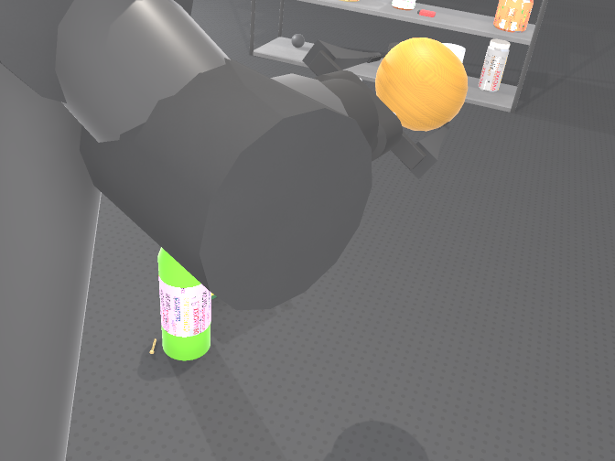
Input: Which is further off, the spot at pixel column 188, row 58 or the spot at pixel column 202, row 323?
Output: The spot at pixel column 202, row 323 is more distant.
Input: Which is closer to the camera if you compare the spot at pixel column 252, row 126 and the spot at pixel column 523, row 423?
Output: I'd say the spot at pixel column 252, row 126.
Input: Find the distance between the spot at pixel column 109, row 391 and the camera. [inches] Roughly is fine.
Output: Close to 27 inches.
Input: How far does the camera sit from the spot at pixel column 217, row 307, in inches? Roughly is fine.
Output: Approximately 32 inches.
Input: The spot at pixel column 111, row 434 is how far from the camera, in inches? Roughly is fine.
Output: The camera is 25 inches from the spot at pixel column 111, row 434.
